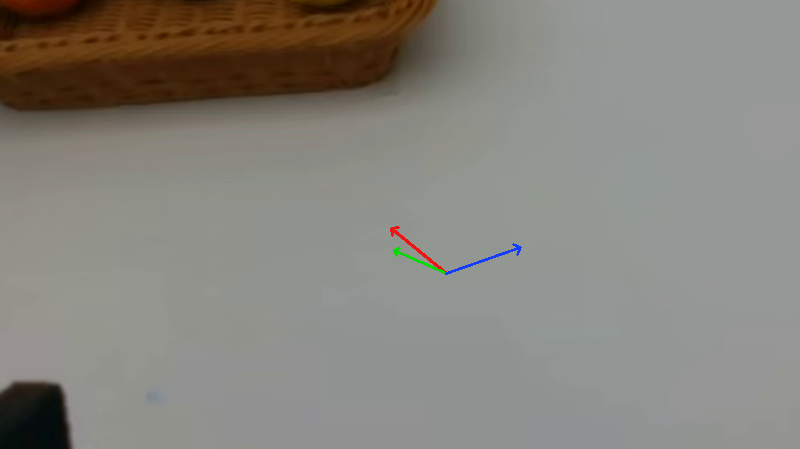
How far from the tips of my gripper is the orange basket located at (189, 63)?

~429 millimeters

